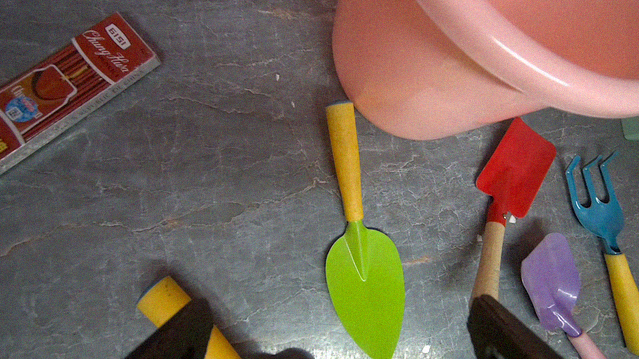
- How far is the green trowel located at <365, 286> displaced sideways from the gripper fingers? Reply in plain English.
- 0.9 inches to the right or so.
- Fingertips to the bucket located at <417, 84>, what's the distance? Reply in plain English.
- Estimated at 4.8 inches.
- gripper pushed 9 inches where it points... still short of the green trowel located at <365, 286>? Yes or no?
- no
